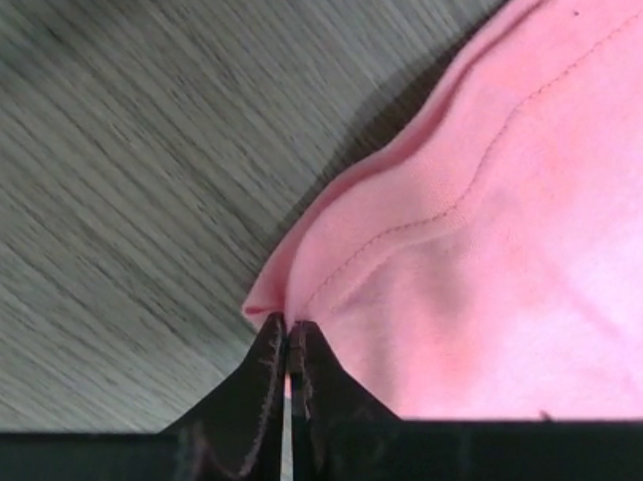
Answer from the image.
camera to the surface at (582, 200) distance pls
(in cm) Tell me briefly. -> The surface at (582, 200) is at a depth of 16.0 cm.
If I'm looking through this camera, how far away is the surface at (54, 263)? (in cm) Answer in a sentence. -> The surface at (54, 263) lies at roughly 13.4 cm from the camera.
Give me the depth of the surface at (346, 284). (in cm) Answer in a sentence. -> From where the picture was taken, the surface at (346, 284) is about 15.1 cm away.
For this image, determine the depth of the surface at (635, 427). (in cm) Answer in a sentence. -> The z-distance from the camera to the surface at (635, 427) is 3.5 cm.
How far is the surface at (607, 208) from where the picture was taken? (in cm) Answer in a sentence. -> The distance from the camera to the surface at (607, 208) is 16.3 cm.
Which is farther away in this picture, the surface at (380, 287) or the surface at (176, 102)? Answer in a sentence. -> Seen from the camera, of the surface at (380, 287) and the surface at (176, 102) the further one is the surface at (380, 287).
Could you work out the distance between the surface at (346, 284) and the surface at (176, 102)? (in cm) Answer in a sentence. -> From the surface at (346, 284) to the surface at (176, 102) it is 5.8 cm.
If you measured straight from the surface at (635, 427) to the surface at (607, 208) with a ruler, what would you get? (in cm) Answer in a sentence. -> Measured point to point, the surface at (635, 427) and the surface at (607, 208) are 14.0 cm apart.
